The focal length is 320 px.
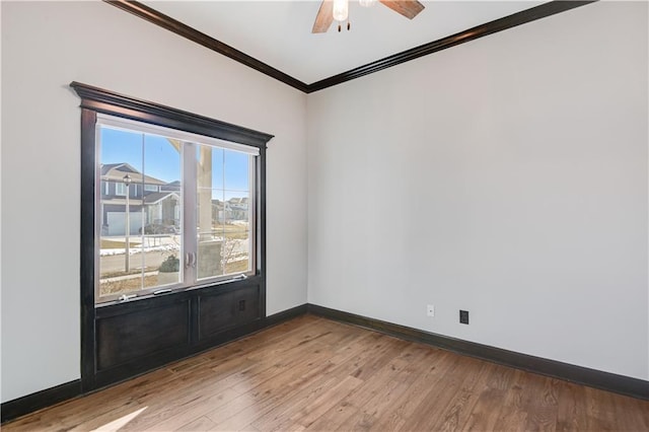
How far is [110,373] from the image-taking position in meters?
2.40

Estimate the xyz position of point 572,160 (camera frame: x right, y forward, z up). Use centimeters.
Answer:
(194, 247, 43)

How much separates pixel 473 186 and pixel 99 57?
324cm

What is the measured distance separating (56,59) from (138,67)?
0.54 m

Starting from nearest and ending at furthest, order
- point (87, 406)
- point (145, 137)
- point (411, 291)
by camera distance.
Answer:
point (87, 406), point (145, 137), point (411, 291)

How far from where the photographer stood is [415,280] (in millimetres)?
3260

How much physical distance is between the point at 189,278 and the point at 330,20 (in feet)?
8.23

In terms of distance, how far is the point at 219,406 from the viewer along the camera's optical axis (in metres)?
2.16

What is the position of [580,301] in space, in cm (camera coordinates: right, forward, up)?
(198, 244, -66)

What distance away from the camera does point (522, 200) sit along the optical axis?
8.76 feet

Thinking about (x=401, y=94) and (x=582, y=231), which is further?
(x=401, y=94)

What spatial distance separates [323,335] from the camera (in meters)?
3.45

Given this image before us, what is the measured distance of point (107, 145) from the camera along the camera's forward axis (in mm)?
2461

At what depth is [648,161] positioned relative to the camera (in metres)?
2.21

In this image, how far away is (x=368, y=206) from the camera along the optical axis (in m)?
3.62

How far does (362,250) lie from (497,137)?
5.86 feet

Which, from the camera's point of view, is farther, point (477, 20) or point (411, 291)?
point (411, 291)

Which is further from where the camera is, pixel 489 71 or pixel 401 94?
pixel 401 94

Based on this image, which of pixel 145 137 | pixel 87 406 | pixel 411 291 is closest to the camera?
pixel 87 406

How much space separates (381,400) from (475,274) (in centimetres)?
141

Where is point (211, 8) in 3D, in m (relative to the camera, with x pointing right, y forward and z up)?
(-0.93, 2.59, 1.70)

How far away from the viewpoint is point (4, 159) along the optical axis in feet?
6.44

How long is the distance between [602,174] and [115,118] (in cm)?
373
